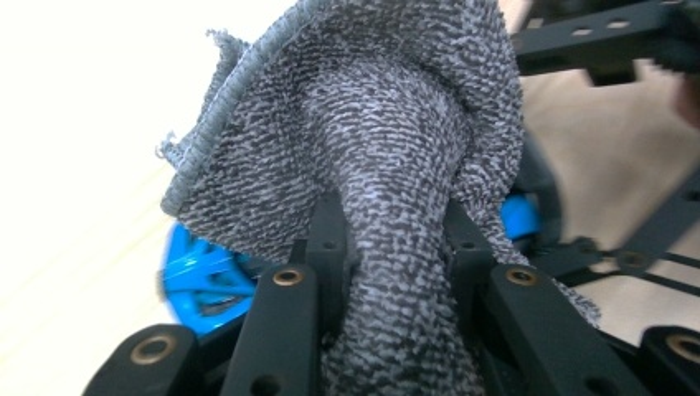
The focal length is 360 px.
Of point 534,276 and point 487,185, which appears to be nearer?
point 534,276

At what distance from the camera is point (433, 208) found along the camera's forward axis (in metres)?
0.078

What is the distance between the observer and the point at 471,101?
0.090m

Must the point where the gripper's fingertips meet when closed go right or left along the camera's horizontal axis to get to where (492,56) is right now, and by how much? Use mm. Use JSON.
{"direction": "right", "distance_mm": 25}

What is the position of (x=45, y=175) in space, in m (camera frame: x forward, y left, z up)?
(0.171, 0.147, 0.011)

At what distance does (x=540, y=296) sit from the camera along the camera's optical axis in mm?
61

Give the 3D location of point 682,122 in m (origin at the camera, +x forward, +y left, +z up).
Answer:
(0.179, -0.167, 0.038)

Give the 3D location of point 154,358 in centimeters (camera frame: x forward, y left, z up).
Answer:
(5.3, 2.9, -2.4)

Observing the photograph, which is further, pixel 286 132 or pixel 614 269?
pixel 614 269

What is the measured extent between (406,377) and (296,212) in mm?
51

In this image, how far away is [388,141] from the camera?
81 mm

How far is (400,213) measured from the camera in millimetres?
73

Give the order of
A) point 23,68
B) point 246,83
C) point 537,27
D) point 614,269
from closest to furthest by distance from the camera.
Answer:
1. point 246,83
2. point 614,269
3. point 537,27
4. point 23,68

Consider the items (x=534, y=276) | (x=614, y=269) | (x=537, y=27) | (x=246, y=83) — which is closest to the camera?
(x=534, y=276)

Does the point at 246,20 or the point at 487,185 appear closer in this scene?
the point at 487,185

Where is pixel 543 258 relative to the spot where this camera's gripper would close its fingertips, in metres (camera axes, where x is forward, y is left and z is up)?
(0.004, -0.054, -0.012)

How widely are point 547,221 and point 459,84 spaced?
2.59 inches

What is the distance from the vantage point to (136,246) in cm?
15.7

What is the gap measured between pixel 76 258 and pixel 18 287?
0.080 ft

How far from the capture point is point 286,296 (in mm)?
63

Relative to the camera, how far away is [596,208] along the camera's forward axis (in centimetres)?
16.2

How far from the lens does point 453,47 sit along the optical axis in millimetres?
84

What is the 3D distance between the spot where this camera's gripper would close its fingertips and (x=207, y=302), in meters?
0.070

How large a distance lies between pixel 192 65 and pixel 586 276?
0.207 meters

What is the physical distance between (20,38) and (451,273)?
0.269 meters

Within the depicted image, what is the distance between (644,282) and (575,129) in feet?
0.251

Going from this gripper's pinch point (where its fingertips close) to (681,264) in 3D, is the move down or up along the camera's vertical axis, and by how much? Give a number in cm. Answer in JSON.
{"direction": "down", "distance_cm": 2.1}
